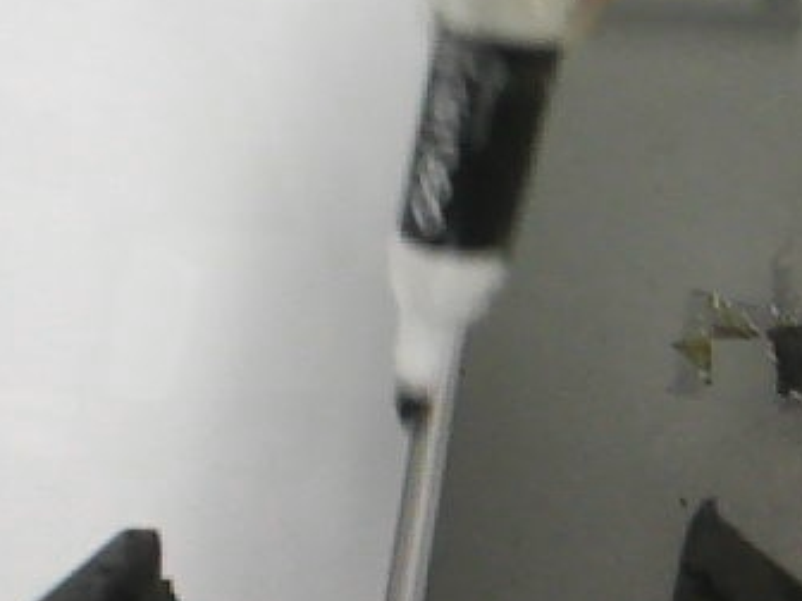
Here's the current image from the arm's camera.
**Along whichever side is longest, how long is the small label @ (485, 98)?
A) 0.023 m
B) 0.013 m**
A)

**the small label @ (485, 98), width**
0.013 m

